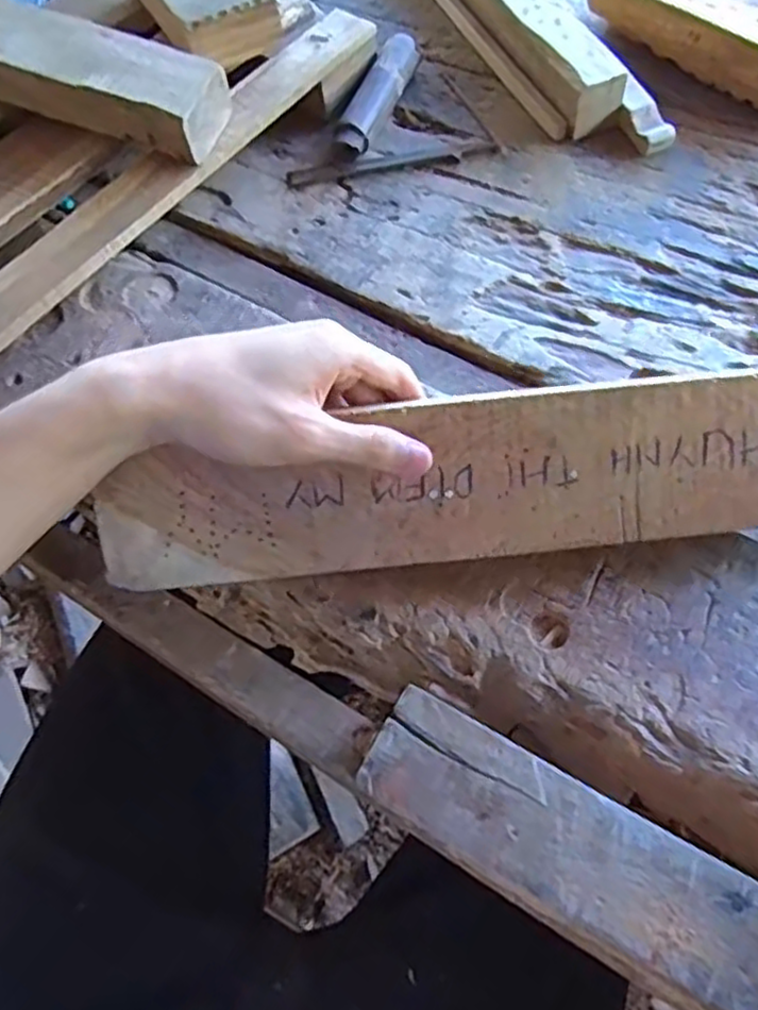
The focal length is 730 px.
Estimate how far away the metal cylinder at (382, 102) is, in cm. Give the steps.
Endpoints: (412, 37), (342, 153)
Actual size ~ 10.6 cm
Size in pixels = sqrt((412 - 342)**2 + (153 - 37)**2) = 135 px
Distance = focal length * actual size / size in pixels = 730 * 10.6 / 135 = 57.3 cm
